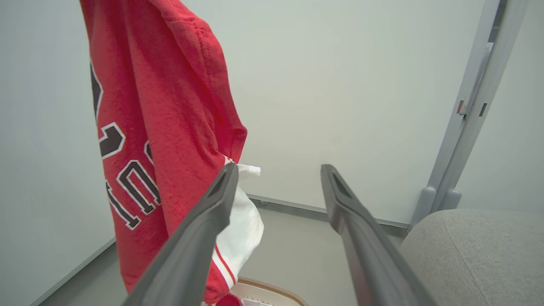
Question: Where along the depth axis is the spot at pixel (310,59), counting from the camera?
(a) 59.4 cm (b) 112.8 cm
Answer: (a)

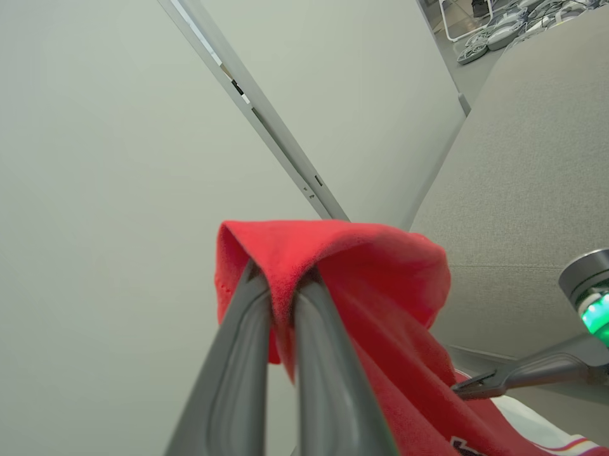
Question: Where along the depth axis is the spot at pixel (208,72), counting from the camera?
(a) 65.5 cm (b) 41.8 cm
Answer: (a)

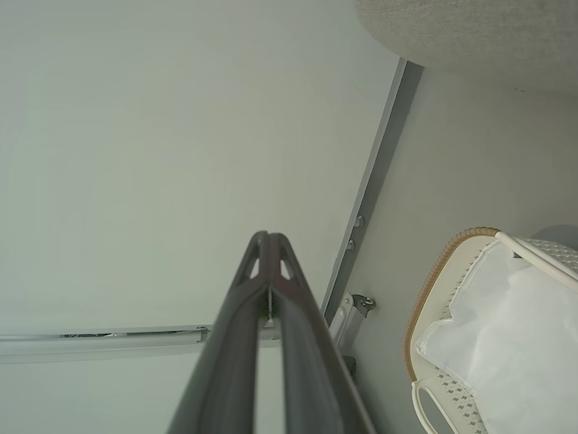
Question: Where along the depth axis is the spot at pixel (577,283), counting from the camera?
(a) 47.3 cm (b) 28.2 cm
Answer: (b)

